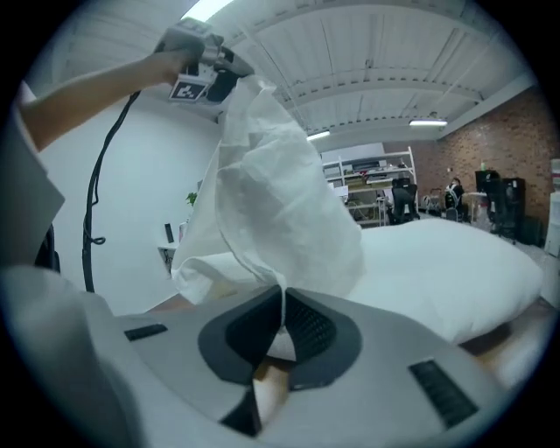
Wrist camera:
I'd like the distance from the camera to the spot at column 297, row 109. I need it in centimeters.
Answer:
197 cm
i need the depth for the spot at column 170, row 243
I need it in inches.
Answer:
47 in
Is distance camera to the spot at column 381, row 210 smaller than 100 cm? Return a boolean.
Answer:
false
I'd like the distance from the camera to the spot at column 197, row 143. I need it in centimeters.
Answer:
165 cm
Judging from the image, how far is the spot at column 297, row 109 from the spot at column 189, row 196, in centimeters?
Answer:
233 cm
